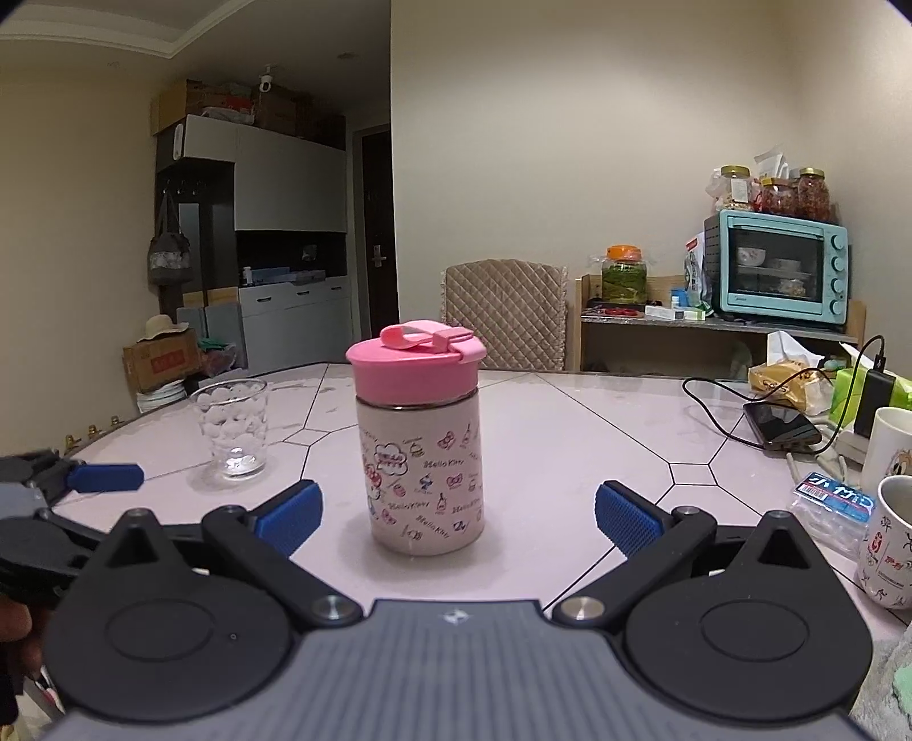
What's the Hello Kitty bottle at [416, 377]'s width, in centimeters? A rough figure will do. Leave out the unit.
8
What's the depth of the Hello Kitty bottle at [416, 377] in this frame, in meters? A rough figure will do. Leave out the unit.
0.25
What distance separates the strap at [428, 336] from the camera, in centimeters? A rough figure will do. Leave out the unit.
26
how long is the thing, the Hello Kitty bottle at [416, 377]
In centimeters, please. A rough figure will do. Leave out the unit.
16
